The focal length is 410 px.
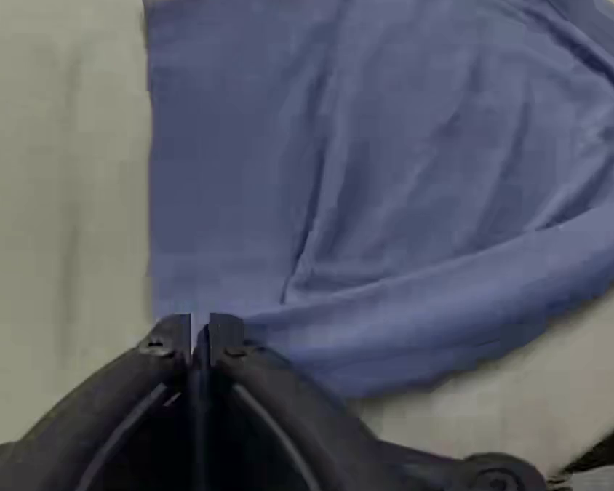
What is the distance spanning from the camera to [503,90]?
0.270 meters

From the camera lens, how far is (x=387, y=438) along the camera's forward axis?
0.583 feet

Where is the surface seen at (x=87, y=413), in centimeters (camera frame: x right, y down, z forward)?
(-4.0, 3.6, 7.1)

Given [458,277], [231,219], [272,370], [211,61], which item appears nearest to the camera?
[272,370]

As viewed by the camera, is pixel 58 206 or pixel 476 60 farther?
pixel 476 60

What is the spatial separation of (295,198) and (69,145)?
0.497 ft

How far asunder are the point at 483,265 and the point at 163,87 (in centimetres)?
23.0

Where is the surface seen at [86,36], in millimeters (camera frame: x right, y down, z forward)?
(-189, -179, 289)

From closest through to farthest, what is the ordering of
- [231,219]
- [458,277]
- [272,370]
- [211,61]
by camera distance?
[272,370], [458,277], [231,219], [211,61]

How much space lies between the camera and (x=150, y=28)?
0.291m

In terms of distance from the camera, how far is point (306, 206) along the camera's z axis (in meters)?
0.221

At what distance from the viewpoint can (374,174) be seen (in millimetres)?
229

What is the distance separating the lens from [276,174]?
0.758 feet

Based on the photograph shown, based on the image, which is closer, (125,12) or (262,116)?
(262,116)

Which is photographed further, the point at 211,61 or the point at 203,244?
the point at 211,61

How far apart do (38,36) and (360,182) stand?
0.318 m

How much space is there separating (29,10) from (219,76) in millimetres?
256

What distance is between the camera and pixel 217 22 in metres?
0.293

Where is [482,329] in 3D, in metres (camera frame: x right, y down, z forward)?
(0.076, 0.039, 0.171)

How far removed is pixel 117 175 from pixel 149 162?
0.84 inches

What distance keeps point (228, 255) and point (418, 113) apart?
0.489ft

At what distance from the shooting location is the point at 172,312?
0.624 feet

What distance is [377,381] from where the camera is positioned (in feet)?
0.545
